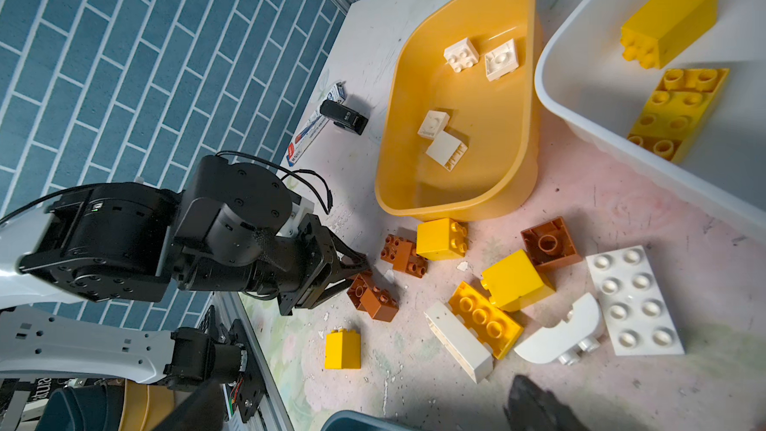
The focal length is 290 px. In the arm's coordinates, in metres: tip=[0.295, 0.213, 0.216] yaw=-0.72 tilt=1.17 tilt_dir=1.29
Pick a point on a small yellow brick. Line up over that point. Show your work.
Small yellow brick: pixel (343, 341)
Where the gripper would land: (545, 397)
Gap right in the image ≈ -0.197 m
Gap up in the image ≈ 0.060 m
Image right, in the arm's axes = (cos(yaw), sin(yaw)) = (cos(-0.72), sin(-0.72)) = (0.752, -0.659)
Image up, in the arm's axes = (-sin(yaw), cos(yaw)) = (0.659, 0.752)
Move = gap right × image right + gap up × image up = -0.197 × (0.752, -0.659) + 0.060 × (0.659, 0.752) = (-0.109, 0.175) m
Goal = tip + move = (0.295, 0.213) + (-0.109, 0.175) = (0.186, 0.388) m
Distance to move = √((-0.109)² + 0.175²) = 0.206 m
Lined up to begin with (within 0.02 m)? 0.206 ≥ 0.02, so no
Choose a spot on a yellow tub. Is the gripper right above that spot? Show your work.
Yellow tub: pixel (492, 109)
Where the gripper would land: (545, 397)
Gap right in the image ≈ 0.028 m (measured parallel to the ground, though from here the point appears left of the landing spot)
Gap up in the image ≈ 0.265 m
Image right, in the arm's axes = (cos(yaw), sin(yaw)) = (cos(-0.72), sin(-0.72)) = (0.752, -0.659)
Image up, in the arm's axes = (-sin(yaw), cos(yaw)) = (0.659, 0.752)
Move = gap right × image right + gap up × image up = 0.028 × (0.752, -0.659) + 0.265 × (0.659, 0.752) = (0.196, 0.181) m
Goal = tip + move = (0.295, 0.213) + (0.196, 0.181) = (0.491, 0.394) m
Distance to move = √(0.196² + 0.181²) = 0.267 m
Lined up (within 0.02 m)? 0.267 ≥ 0.02, so no
